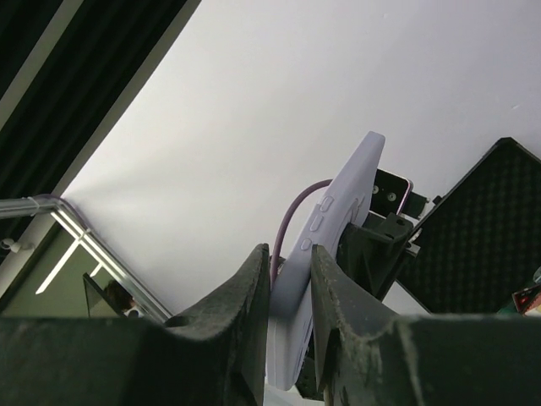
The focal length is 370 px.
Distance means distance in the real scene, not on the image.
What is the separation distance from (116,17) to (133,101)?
1.635 meters

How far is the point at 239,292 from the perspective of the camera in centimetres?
9.3

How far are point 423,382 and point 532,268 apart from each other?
0.732m

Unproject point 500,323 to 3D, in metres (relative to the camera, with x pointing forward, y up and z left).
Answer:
(0.032, -0.011, -0.021)

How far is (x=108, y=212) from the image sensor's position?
92.1 centimetres

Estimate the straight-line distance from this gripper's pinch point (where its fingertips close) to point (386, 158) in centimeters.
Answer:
62.7

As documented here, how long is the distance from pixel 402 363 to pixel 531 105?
79.5cm

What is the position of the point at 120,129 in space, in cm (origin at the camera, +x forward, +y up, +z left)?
(89.4, 17.4, 35.6)

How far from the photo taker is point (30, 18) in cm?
183.4

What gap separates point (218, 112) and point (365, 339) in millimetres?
817

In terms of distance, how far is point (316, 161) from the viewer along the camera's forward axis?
764mm

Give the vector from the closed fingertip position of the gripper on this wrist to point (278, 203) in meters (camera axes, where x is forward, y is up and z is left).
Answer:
(0.646, 0.019, -0.010)

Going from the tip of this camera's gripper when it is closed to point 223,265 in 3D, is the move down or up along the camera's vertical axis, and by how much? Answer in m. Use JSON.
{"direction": "down", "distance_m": 0.122}

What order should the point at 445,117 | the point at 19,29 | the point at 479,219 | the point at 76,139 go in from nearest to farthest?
the point at 479,219, the point at 445,117, the point at 19,29, the point at 76,139

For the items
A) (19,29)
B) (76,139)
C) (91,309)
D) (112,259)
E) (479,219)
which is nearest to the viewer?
(479,219)

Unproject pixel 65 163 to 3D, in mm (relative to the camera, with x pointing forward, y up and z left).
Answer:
(2602, 271, 1409)

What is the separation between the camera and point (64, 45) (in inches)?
80.82

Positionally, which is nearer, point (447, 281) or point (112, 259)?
point (447, 281)

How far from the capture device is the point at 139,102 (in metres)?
0.873

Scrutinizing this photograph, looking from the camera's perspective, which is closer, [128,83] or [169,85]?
[169,85]

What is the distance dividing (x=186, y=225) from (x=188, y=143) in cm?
18.8

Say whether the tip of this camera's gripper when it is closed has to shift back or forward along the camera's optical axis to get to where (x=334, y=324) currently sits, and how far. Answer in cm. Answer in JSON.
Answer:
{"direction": "back", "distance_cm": 7.9}

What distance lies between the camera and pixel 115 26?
7.177 feet

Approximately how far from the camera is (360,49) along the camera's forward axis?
2.370ft

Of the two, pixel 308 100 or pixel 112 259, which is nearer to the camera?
pixel 308 100

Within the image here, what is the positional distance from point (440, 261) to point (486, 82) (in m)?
0.347

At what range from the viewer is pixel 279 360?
157mm
